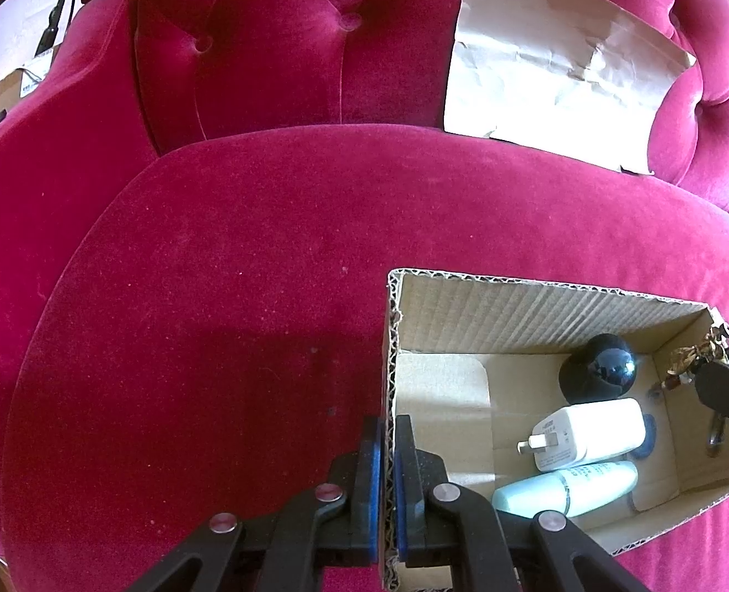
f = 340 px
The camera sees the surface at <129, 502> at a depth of 13.0 cm.
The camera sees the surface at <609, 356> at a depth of 14.2 cm.
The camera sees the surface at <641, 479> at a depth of 12.9 cm.
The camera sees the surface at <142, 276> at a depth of 22.7 cm.
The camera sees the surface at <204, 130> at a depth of 37.6 cm.
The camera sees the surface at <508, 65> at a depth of 29.4 cm.
